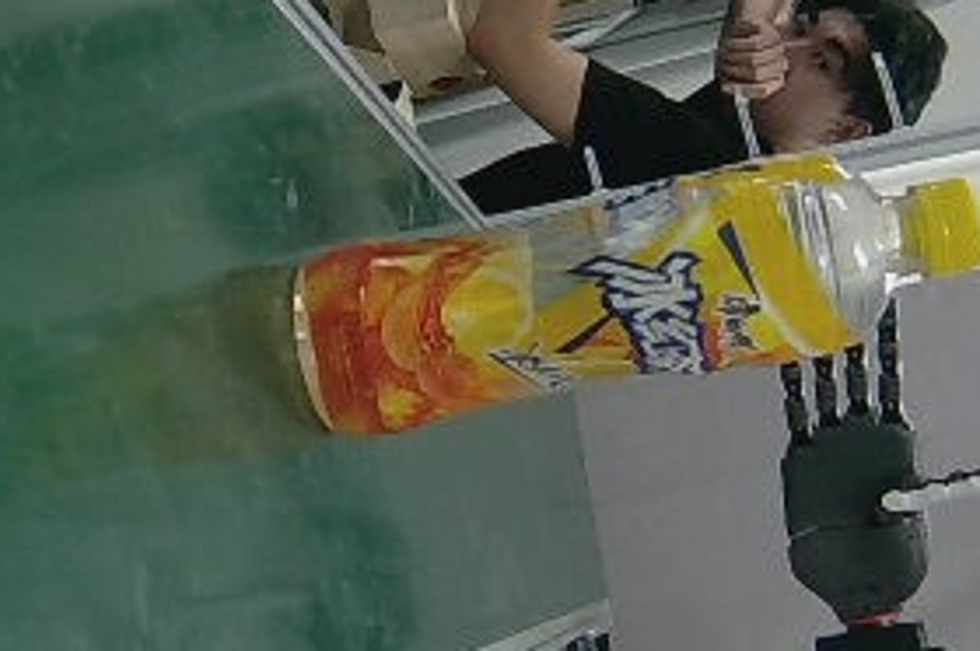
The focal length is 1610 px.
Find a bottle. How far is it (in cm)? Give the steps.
Location: (673, 309)
Edges: (623, 195), (654, 368)
Size in pixels = √((654 - 623)² + (368 - 195)²) = 176 px
Physical size ≈ 5.7 cm
Depth = focal length · physical size / size in pixels = 1610 · 5.7 / 176 = 52.1 cm
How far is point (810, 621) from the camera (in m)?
1.644
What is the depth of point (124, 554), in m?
0.340
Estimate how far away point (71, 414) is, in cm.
32.4
